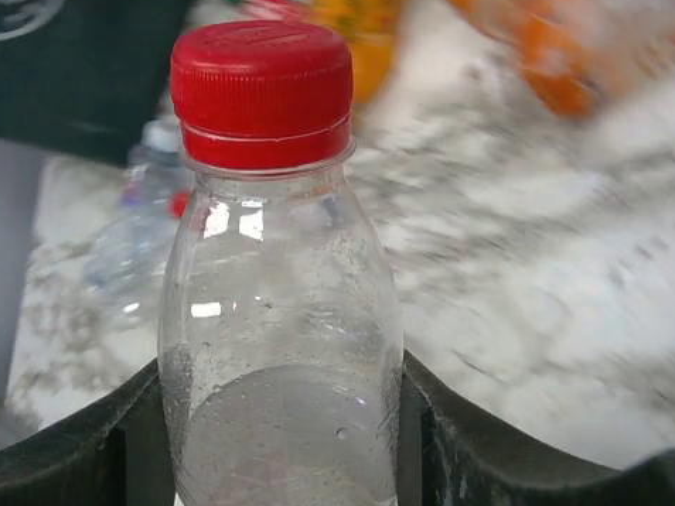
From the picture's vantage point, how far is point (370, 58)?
1.206 ft

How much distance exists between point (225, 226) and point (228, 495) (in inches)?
2.15

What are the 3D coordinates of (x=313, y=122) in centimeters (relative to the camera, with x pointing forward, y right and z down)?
(9.1, -0.4, -2.1)

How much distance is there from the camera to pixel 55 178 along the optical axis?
0.705 m

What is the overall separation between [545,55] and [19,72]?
40.7cm

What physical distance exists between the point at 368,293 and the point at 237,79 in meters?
0.046

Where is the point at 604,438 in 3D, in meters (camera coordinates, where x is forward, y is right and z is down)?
(0.268, 0.130, 0.091)

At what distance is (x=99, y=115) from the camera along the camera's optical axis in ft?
1.695

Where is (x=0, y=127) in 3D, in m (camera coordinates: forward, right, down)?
(0.458, -0.283, -0.105)

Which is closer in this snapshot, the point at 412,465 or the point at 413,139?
the point at 412,465

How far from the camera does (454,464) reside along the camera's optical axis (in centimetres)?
7.7

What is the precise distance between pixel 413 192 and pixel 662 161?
0.138m

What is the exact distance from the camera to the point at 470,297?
12.79 inches

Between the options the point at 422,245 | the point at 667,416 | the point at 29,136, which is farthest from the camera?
the point at 29,136

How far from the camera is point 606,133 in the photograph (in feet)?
0.966

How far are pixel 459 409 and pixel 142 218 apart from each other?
1.552 feet

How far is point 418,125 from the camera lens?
0.369m

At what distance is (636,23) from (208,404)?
0.816ft

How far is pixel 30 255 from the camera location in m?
0.719

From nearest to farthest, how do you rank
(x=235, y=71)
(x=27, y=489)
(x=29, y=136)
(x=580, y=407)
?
(x=27, y=489) → (x=235, y=71) → (x=580, y=407) → (x=29, y=136)

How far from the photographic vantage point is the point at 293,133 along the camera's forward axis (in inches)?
3.55

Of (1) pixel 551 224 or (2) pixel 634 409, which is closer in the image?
(2) pixel 634 409
